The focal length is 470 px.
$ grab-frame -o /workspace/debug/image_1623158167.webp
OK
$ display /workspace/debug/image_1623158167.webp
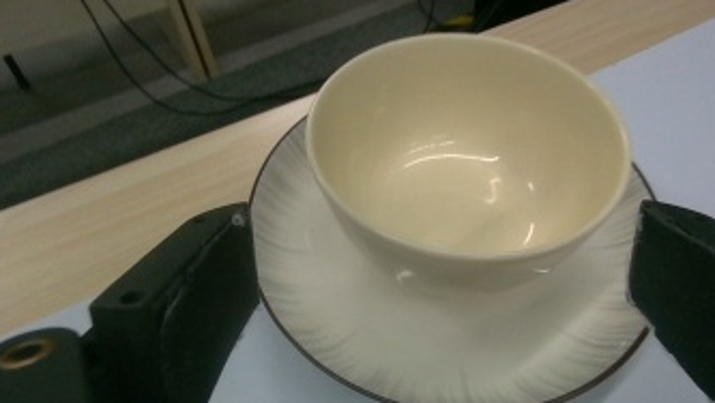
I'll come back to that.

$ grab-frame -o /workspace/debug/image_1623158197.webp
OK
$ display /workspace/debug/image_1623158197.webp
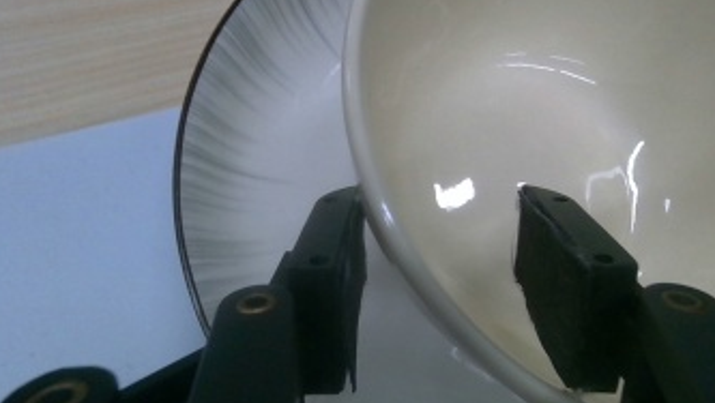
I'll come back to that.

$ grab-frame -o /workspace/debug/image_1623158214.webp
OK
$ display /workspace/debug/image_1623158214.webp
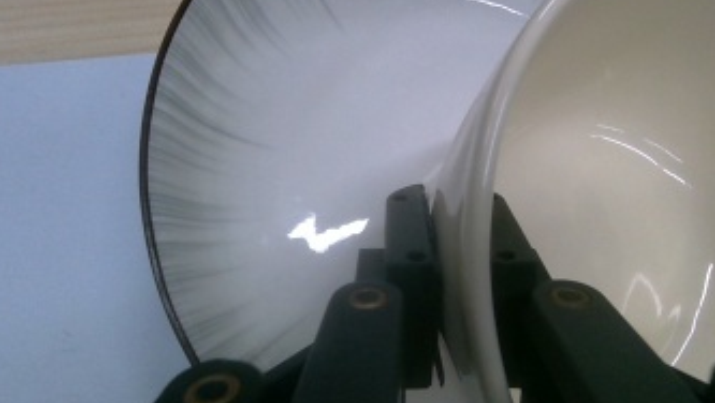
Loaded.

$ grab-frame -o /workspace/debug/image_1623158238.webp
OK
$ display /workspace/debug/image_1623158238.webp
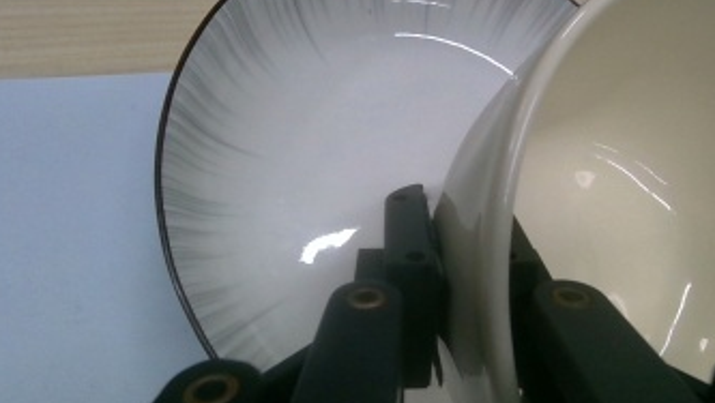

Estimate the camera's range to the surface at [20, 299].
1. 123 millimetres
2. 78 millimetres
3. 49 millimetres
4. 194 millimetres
1

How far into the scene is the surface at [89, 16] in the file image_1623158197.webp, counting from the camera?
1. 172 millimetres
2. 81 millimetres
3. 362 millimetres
1

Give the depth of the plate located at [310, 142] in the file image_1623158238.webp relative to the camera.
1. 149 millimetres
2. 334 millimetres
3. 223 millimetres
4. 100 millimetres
1

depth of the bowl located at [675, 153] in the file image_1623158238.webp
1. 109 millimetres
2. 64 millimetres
1

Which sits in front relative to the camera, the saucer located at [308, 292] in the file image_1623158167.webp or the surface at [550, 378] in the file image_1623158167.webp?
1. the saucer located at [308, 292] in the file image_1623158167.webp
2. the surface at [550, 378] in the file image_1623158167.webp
2

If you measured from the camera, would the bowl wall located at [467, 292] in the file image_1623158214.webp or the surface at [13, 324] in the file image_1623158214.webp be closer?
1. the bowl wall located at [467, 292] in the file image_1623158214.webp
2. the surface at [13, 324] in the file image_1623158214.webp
1

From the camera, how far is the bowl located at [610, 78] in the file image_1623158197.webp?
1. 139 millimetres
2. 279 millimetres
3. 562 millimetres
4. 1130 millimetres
1

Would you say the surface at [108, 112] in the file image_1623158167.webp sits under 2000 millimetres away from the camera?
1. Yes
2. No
1

